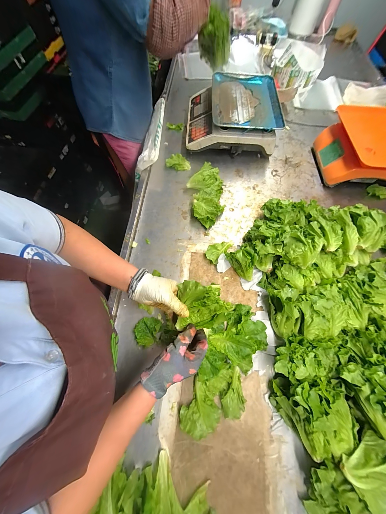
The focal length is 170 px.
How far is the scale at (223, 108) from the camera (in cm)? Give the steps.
Edges: (187, 119), (284, 119)
True size ≈ 37.1 cm
Size in pixels = 284 - 187 = 97 px
Depth = focal length × true size / size in pixels = 170 × 37.1 / 97 = 65.0 cm
